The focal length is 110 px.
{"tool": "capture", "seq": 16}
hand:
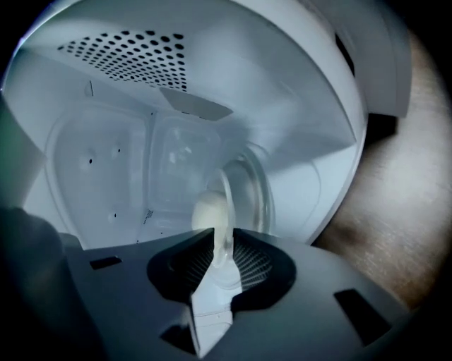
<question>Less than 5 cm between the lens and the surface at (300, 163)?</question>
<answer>no</answer>
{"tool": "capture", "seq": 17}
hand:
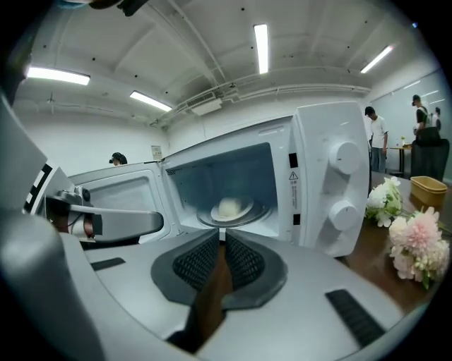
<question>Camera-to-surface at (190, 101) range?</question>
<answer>I'd say 271.6 cm.</answer>
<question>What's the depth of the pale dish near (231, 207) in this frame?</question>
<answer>Its depth is about 29.1 cm.</answer>
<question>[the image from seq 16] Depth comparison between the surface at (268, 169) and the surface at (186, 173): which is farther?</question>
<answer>Looks like the surface at (186, 173).</answer>
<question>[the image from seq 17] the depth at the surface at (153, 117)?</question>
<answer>Around 304.4 cm.</answer>
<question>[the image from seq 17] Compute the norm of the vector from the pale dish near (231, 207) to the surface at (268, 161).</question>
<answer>They're about 24.2 cm apart.</answer>
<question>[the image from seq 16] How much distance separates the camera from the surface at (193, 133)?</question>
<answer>Roughly 24.3 cm from the viewpoint.</answer>
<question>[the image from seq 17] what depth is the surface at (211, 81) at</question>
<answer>I'd estimate 237.0 cm.</answer>
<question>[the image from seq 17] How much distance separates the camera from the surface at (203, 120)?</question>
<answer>349.0 cm from the camera.</answer>
